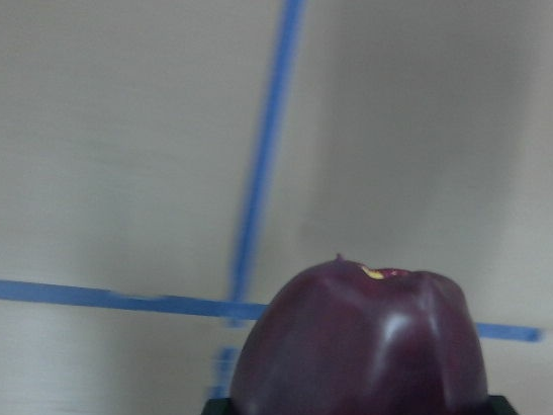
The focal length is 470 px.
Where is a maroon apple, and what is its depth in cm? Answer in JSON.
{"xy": [360, 385], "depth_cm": 12.5}
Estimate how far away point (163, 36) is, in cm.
22.9
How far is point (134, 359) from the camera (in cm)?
25.9
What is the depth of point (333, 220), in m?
0.268
